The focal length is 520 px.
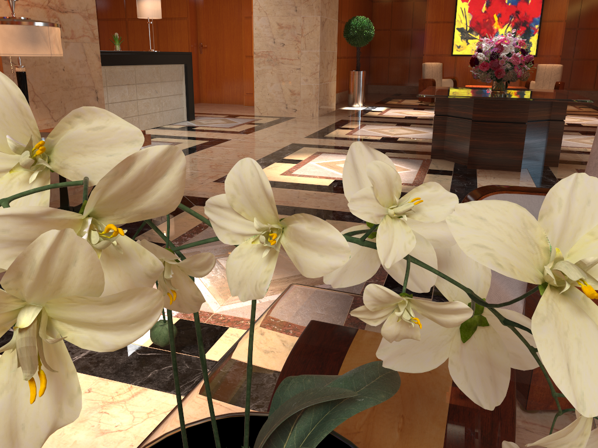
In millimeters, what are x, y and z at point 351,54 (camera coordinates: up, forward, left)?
(3860, 13411, -1370)

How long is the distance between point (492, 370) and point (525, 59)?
568cm

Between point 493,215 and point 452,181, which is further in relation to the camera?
point 452,181

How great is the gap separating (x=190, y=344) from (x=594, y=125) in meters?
9.04

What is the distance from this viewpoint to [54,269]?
24 cm

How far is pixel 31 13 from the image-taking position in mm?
3678

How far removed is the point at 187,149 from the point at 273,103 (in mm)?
3979

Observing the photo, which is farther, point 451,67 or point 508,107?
point 451,67

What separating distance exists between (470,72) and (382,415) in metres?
13.4

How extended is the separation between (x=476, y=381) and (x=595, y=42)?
16.2 metres

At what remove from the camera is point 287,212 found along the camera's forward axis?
3827 millimetres

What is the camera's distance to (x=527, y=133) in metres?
5.28

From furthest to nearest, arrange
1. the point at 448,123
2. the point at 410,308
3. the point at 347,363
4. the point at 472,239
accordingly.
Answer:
the point at 448,123 > the point at 347,363 > the point at 410,308 > the point at 472,239

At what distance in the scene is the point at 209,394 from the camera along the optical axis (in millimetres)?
494

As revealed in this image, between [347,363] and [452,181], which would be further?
[452,181]

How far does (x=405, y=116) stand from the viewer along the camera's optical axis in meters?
9.97

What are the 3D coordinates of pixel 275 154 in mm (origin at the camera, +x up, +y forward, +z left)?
(563, 6006, 275)

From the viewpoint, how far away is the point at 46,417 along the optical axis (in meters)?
0.27

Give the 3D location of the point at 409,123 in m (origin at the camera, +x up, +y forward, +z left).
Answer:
(1.38, 8.94, -1.90)

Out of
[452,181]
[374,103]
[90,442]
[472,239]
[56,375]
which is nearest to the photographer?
[56,375]

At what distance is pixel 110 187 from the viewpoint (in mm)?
269

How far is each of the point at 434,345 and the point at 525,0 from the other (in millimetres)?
13775

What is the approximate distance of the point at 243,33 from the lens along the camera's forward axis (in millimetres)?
11158
